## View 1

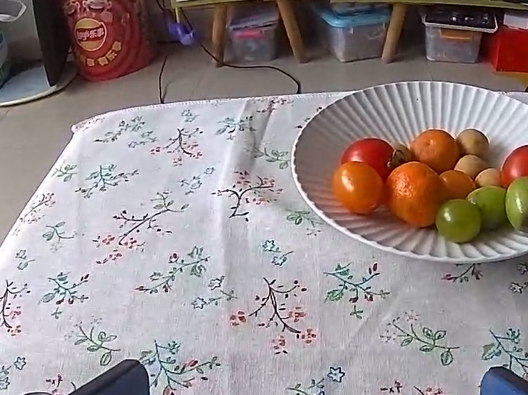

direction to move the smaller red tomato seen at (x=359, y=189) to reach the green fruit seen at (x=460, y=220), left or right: right
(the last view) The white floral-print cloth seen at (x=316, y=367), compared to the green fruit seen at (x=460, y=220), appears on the left side in the image.
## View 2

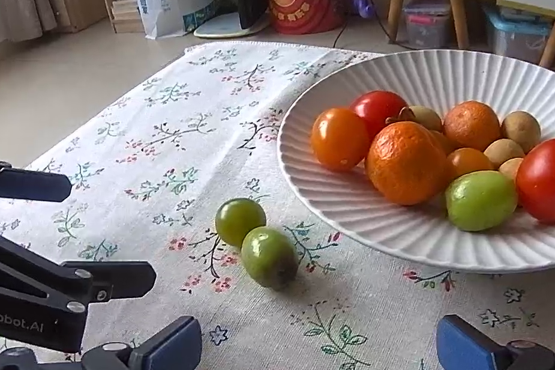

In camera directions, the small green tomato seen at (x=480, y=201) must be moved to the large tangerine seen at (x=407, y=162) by 31mm to the left, 18mm up and 12mm forward.
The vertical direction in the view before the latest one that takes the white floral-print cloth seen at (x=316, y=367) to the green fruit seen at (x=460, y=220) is up.
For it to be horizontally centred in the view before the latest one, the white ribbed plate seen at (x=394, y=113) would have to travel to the left.
